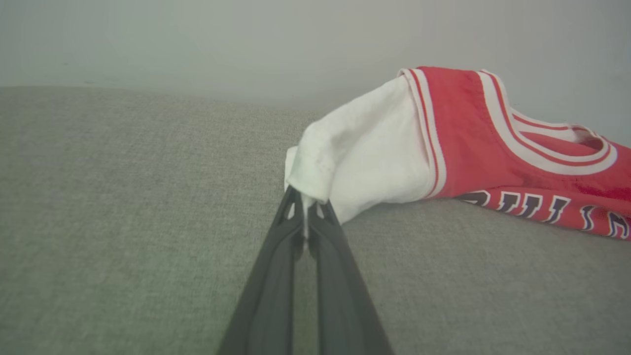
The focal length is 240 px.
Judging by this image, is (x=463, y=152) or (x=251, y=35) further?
(x=251, y=35)

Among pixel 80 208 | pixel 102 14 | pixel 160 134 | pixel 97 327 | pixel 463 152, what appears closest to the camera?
pixel 97 327

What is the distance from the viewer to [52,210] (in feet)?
0.433

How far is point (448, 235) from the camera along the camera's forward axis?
0.548 ft

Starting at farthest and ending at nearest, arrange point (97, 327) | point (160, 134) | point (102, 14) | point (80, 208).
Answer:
point (102, 14) > point (160, 134) > point (80, 208) > point (97, 327)

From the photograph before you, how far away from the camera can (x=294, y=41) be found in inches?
12.99

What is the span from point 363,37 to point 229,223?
303 millimetres

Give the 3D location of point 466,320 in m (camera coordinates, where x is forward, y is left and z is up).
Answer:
(0.128, -0.083, -0.082)

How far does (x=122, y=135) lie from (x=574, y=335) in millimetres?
334

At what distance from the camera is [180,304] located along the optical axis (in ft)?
0.363

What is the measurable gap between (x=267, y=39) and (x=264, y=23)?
0.020m

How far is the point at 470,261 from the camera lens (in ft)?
0.510

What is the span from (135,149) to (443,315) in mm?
229

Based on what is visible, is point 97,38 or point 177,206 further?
point 97,38

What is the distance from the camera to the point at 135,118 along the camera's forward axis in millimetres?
206

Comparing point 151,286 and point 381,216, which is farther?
point 381,216

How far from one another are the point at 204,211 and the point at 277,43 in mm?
271

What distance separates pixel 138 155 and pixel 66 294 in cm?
9.7

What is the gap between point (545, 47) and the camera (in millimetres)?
335

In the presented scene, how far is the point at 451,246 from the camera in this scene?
0.529 ft

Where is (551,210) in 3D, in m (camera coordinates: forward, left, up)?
(0.174, -0.179, -0.031)

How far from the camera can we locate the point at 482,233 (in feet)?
0.572

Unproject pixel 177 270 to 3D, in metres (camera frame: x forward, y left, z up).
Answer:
(0.121, 0.069, -0.051)
